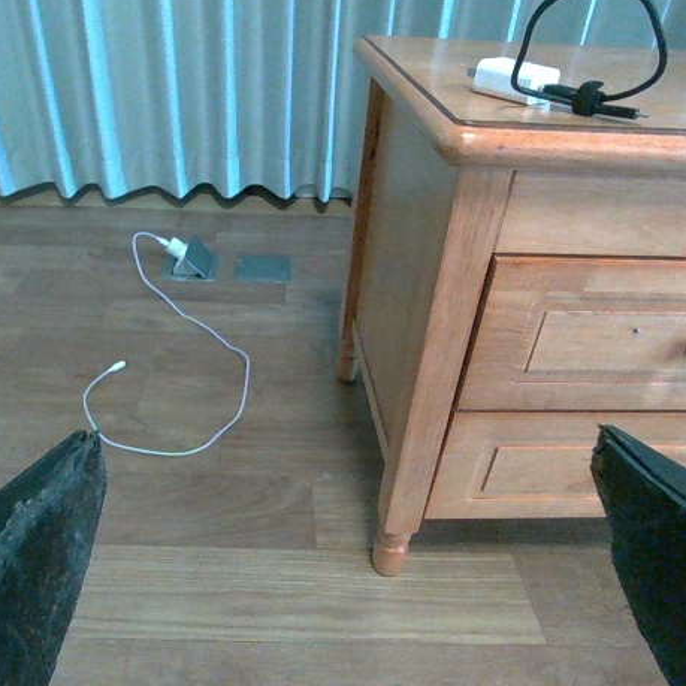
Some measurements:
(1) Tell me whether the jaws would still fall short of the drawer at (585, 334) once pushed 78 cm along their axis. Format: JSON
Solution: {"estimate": false}
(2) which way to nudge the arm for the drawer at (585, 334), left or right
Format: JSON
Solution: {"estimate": "right"}
